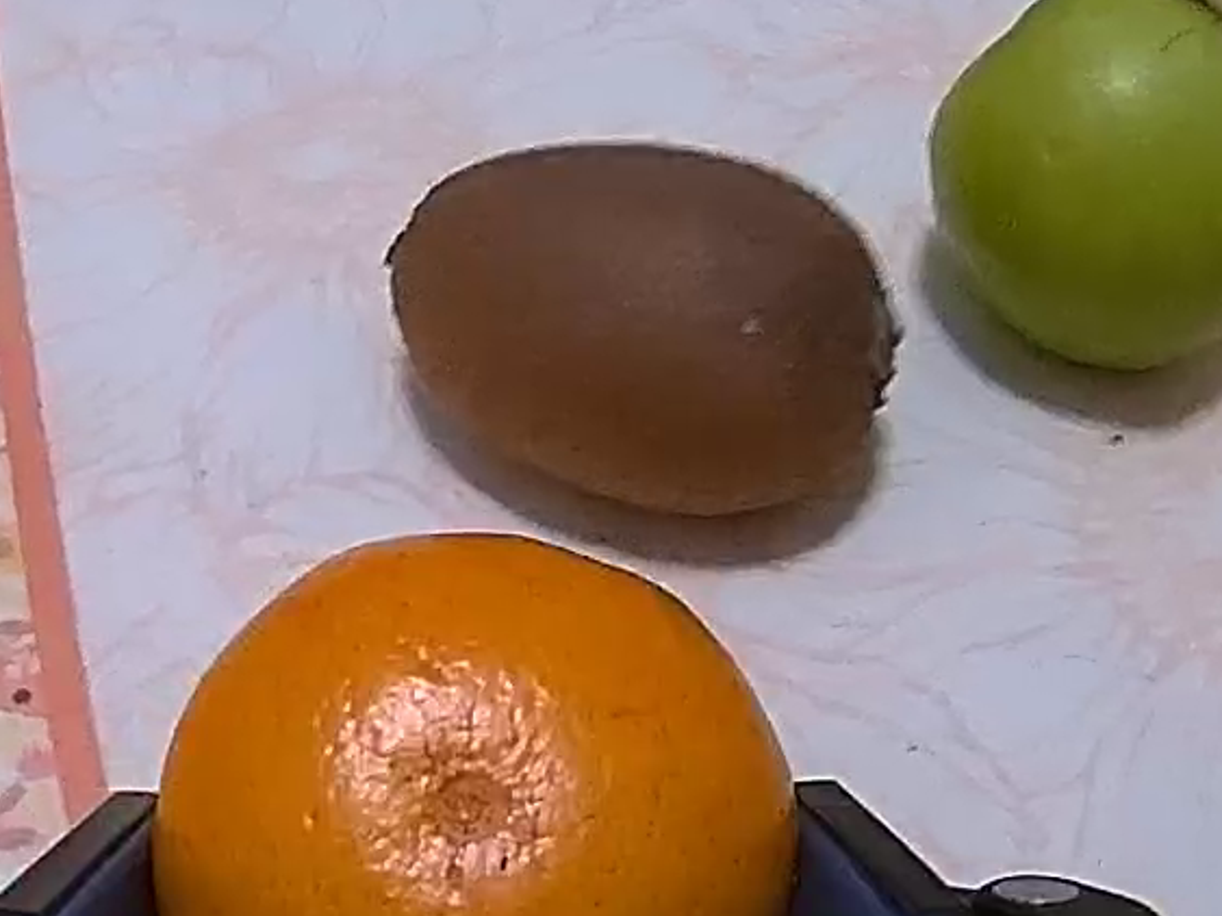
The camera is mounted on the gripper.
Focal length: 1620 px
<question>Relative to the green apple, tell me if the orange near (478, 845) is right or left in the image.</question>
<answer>left</answer>
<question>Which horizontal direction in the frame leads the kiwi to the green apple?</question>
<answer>right</answer>
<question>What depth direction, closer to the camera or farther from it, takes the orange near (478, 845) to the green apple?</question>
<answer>farther</answer>
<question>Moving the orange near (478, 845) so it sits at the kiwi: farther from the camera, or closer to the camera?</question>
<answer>farther</answer>
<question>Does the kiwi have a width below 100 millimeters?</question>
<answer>Yes.</answer>
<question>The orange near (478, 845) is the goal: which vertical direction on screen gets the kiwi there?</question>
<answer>down</answer>
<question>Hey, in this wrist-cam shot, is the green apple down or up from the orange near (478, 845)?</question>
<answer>up</answer>
